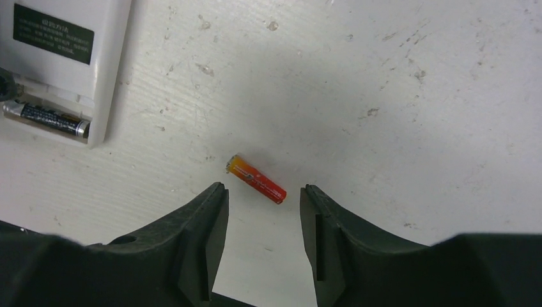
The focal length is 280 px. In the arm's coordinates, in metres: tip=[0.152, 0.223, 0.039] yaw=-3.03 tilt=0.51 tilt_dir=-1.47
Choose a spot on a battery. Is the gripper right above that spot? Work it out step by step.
Battery: pixel (238, 167)
Where the gripper would land: (263, 162)
Error right in the picture: about -0.016 m
Error up in the picture: about -0.001 m
Picture right, in the arm's axes = (cos(yaw), sin(yaw)) = (cos(-3.03), sin(-3.03)) = (-0.994, -0.111)
Picture up, in the arm's axes = (-sin(yaw), cos(yaw)) = (0.111, -0.994)
Move = error right * picture right + error up * picture up = -0.016 * (-0.994, -0.111) + (-0.001) * (0.111, -0.994) = (0.016, 0.003) m
New position = tip + move = (0.152, 0.223) + (0.016, 0.003) = (0.168, 0.226) m
Distance to move = sqrt(0.016^2 + 0.003^2) = 0.016 m
Lined up (within 0.02 m)? 0.016 < 0.02, so yes
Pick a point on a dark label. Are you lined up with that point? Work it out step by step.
Dark label: pixel (42, 31)
Where the gripper would land: (263, 162)
Error right in the picture: about -0.108 m
Error up in the picture: about 0.078 m
Picture right, in the arm's axes = (cos(yaw), sin(yaw)) = (cos(-3.03), sin(-3.03)) = (-0.994, -0.111)
Picture up, in the arm's axes = (-sin(yaw), cos(yaw)) = (0.111, -0.994)
Move = error right * picture right + error up * picture up = -0.108 * (-0.994, -0.111) + 0.078 * (0.111, -0.994) = (0.116, -0.066) m
New position = tip + move = (0.152, 0.223) + (0.116, -0.066) = (0.268, 0.157) m
Distance to move = sqrt(0.116^2 + (-0.066)^2) = 0.133 m
Lined up (within 0.02 m)? 0.133 >= 0.02, so no
